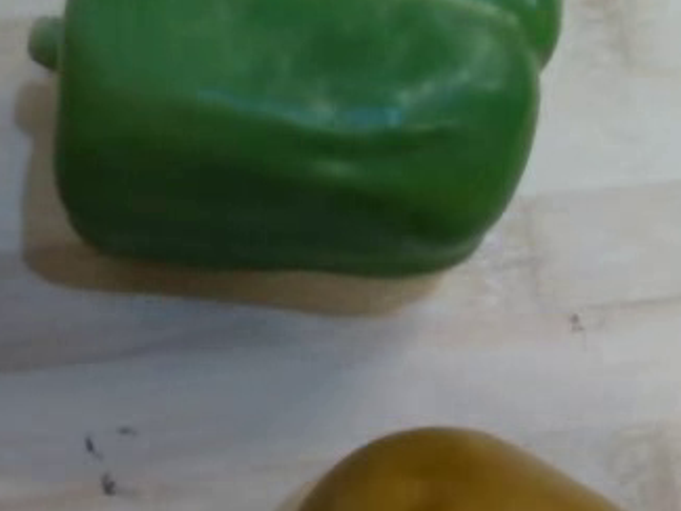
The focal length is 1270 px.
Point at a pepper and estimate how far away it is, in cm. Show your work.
Position in the image: (278, 106)
Edges: (59, 109), (537, 109)
Span in pixels = 537 − 59 = 478 px
True span ≈ 7.4 cm
Distance = focal length × true span / span in pixels = 1270 × 7.4 / 478 = 19.7 cm
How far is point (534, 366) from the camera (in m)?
0.25
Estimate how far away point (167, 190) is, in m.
0.20
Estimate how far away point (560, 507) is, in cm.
17.9
